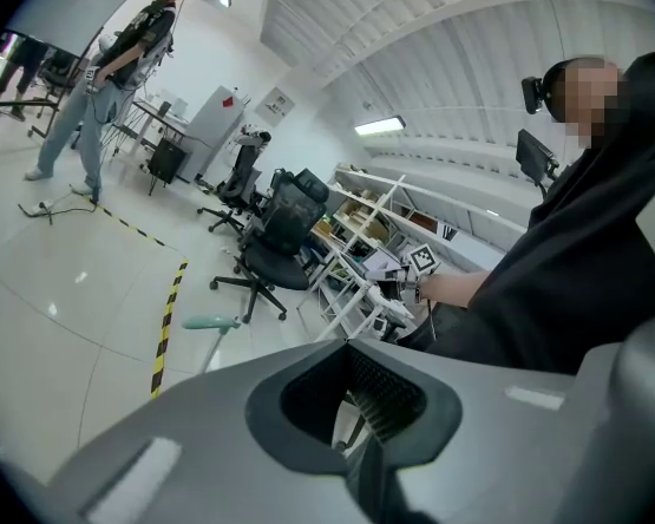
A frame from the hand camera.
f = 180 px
### depth of the point at (312, 302)
A rough figure will do. Tell me briefly.
Somewhere near 2.2 metres.

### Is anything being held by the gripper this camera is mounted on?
Nothing that can be seen.

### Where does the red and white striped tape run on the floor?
The striped tape is yellow and black, not red and white, and it runs along the floor on the left side of the photo.

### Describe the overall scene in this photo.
This is a tilted, wide-angle view of a bright indoor workspace with a shiny pale floor, office chairs and cluttered white shelving. A person in dark clothing with a device strapped to their head is on the right, and another person stands at the upper left. A large grey surface with a dark-edged opening fills the foreground.

